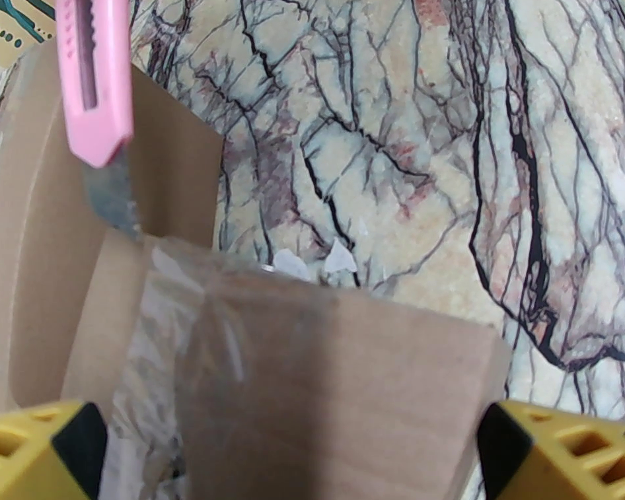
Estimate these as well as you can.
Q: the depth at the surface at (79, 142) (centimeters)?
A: 11.3
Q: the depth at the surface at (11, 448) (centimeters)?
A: 6.9
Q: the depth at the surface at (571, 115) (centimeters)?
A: 23.5
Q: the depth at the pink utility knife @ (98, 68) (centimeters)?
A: 10.4
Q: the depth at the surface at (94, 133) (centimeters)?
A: 11.0
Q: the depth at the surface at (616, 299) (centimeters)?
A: 20.1
